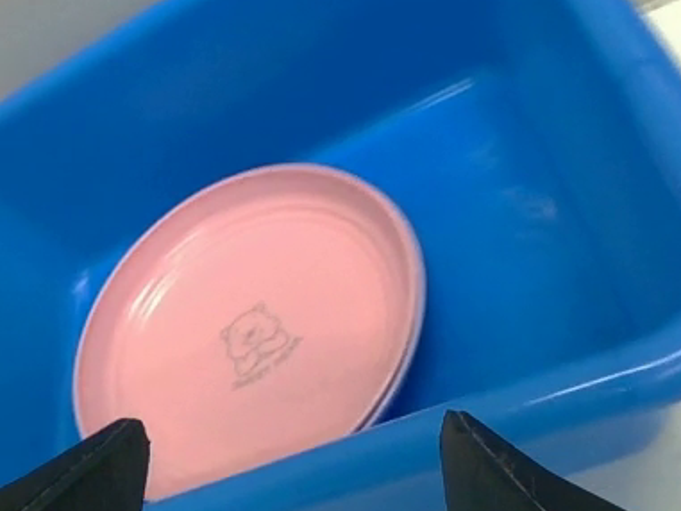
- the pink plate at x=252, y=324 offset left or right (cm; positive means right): -3
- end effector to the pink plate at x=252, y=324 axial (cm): 17
